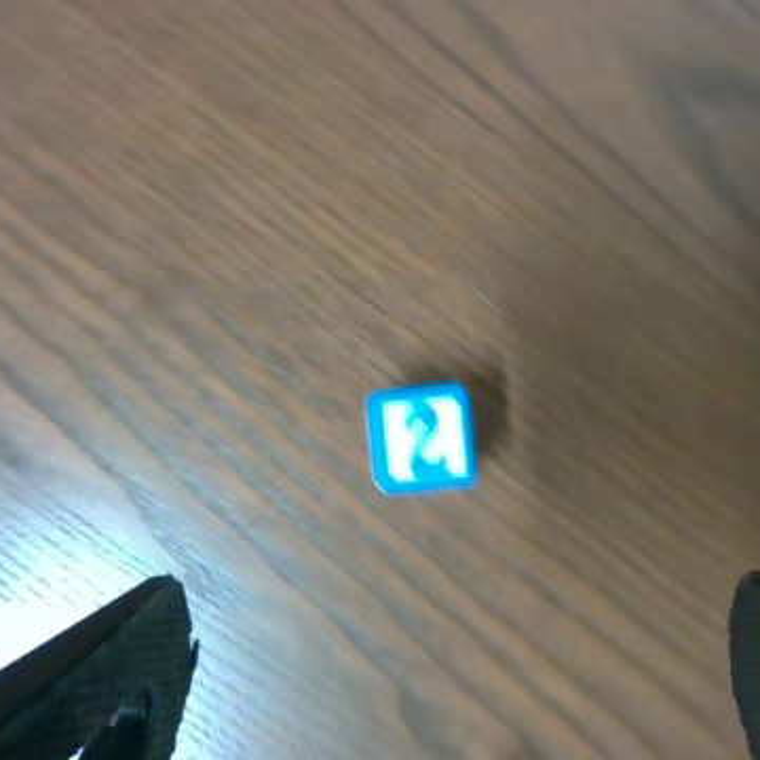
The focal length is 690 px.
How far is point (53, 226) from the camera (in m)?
0.235
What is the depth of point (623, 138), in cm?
25.7
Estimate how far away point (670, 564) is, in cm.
23.7
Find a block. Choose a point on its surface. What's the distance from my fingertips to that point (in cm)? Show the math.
Where the fingertips would meet: at (448, 628), depth ≈ 9.5 cm
Block: at (421, 414), depth ≈ 20.6 cm
Forward = object depth - fingertip depth = 20.6 - 9.5 = 11.1 cm
Right of the fingertips ≈ -0.8 cm
Down from the fingertips ≈ -2.3 cm
Straight-line distance = √(forward² + right² + down²) = √(11.1² + (-0.8)² + (-2.3)²) = 11.4 cm
